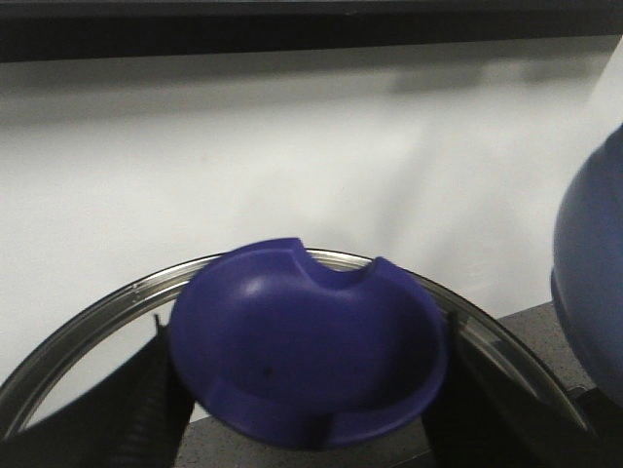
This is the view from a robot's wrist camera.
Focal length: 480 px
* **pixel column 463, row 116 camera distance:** 15 inches
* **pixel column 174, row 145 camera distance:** 11 inches
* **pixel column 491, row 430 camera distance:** 4 inches
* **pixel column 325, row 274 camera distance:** 5 inches
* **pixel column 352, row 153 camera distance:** 14 inches
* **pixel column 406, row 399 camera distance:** 4 inches
